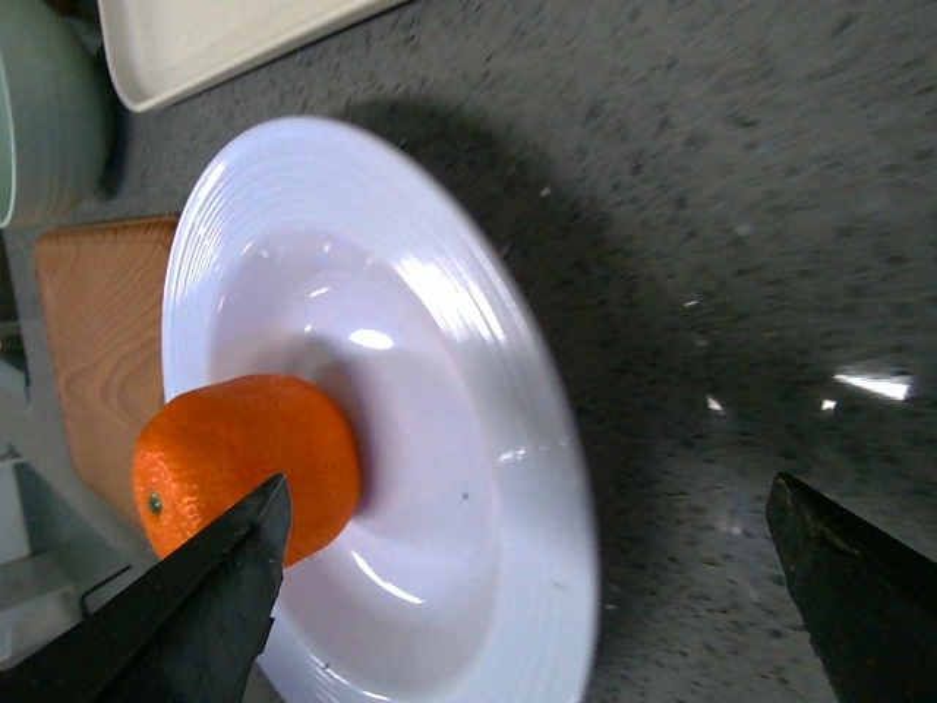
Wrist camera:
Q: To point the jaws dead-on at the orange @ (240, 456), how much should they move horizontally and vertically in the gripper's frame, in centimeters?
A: The alignment correction needed for the orange @ (240, 456) in the tool frame is 7.9 cm left and 4.7 cm down.
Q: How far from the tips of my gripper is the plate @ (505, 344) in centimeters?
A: The Euclidean distance from the gripper fingertips to the plate @ (505, 344) is 3.9 cm.
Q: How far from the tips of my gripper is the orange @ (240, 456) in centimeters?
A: The Euclidean distance from the gripper fingertips to the orange @ (240, 456) is 11.2 cm.
